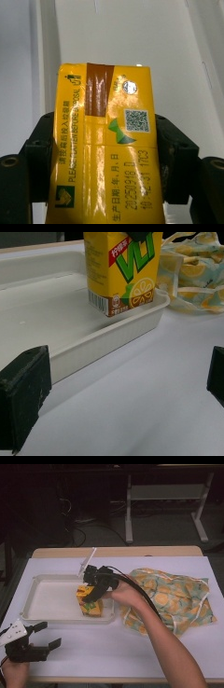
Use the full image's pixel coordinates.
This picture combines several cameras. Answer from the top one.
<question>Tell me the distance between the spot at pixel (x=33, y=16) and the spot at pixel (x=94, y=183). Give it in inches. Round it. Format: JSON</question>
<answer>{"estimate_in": 10}</answer>
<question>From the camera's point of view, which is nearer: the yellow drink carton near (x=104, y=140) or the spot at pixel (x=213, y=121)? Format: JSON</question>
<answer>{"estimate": "yellow drink carton near (x=104, y=140)"}</answer>
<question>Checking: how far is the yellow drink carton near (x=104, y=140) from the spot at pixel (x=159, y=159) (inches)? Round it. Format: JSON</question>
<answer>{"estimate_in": 1}</answer>
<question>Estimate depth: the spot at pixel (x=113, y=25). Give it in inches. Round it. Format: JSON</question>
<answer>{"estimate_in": 11}</answer>
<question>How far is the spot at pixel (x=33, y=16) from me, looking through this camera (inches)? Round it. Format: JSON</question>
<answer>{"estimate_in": 10}</answer>
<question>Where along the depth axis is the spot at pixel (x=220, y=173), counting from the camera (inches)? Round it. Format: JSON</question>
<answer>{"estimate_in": 3}</answer>
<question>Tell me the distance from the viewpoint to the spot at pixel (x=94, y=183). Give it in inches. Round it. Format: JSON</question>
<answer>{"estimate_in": 3}</answer>
